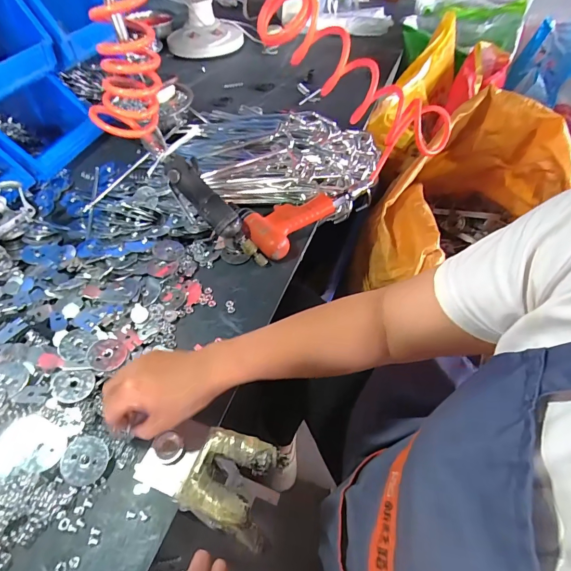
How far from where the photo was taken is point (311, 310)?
16.29 inches

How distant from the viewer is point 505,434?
8.99 inches

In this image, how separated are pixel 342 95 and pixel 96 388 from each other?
0.834 metres

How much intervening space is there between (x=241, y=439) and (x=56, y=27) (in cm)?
81.5

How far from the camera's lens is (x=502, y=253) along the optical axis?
0.898 feet

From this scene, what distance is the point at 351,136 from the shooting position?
2.232ft

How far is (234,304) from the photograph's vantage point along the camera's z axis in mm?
510

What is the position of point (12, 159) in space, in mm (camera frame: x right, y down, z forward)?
(-520, -238, 664)

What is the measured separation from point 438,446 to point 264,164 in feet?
1.675

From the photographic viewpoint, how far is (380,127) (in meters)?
0.956

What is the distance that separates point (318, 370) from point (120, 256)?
33.3 cm

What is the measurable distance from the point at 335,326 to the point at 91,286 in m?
0.342

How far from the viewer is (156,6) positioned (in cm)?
119.5

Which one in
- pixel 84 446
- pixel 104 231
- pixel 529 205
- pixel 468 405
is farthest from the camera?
pixel 529 205

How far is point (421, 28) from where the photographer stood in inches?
44.03

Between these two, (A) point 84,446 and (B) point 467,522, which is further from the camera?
(A) point 84,446

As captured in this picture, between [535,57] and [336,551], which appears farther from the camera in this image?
[535,57]

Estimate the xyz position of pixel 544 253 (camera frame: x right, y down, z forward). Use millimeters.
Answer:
(157, -19, 241)

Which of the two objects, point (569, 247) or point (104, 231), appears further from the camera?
point (104, 231)

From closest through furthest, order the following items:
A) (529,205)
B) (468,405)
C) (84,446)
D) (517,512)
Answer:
(517,512)
(468,405)
(84,446)
(529,205)

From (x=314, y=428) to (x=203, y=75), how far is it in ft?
3.230

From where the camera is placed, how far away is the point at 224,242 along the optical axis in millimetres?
582

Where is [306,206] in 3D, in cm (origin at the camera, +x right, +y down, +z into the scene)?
(3.0, -12.3, 58.8)
